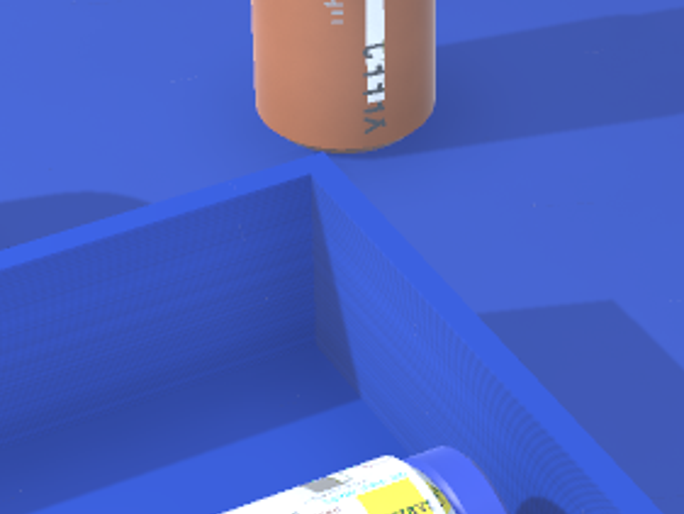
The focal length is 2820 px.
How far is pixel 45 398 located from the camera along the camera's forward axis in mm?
933

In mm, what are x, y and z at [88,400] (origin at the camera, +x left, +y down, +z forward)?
(85, 48, 943)

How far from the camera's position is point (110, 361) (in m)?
0.938

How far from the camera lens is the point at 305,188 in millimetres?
939

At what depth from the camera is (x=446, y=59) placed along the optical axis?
1133 mm

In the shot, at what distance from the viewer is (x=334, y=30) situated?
3.413 ft

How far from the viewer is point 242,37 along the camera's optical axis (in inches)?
45.23

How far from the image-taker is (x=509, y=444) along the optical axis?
85.4cm

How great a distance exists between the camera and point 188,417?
948 millimetres

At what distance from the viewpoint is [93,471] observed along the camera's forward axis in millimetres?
927
